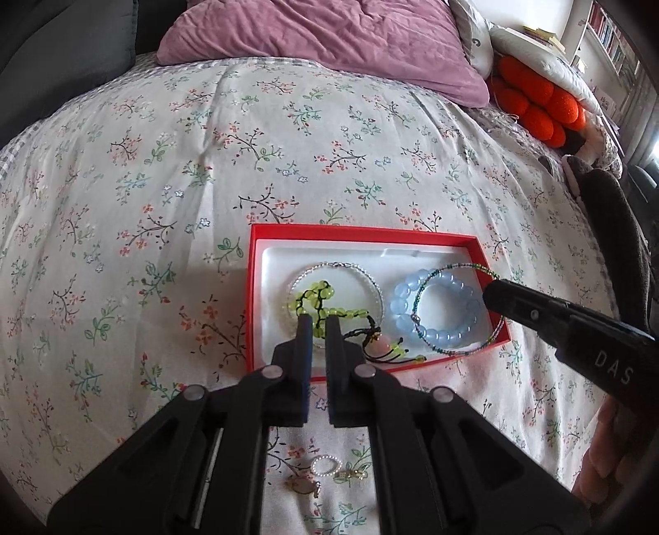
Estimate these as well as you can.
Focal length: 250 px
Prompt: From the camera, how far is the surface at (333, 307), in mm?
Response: around 153 millimetres

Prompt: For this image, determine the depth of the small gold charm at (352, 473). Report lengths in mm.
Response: around 127 millimetres

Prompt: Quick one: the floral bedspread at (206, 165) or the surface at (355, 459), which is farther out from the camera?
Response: the floral bedspread at (206, 165)

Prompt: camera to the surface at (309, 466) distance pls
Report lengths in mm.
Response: around 126 millimetres

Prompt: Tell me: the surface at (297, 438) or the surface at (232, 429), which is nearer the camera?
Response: the surface at (232, 429)

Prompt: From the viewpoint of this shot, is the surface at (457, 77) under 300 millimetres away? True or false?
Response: false

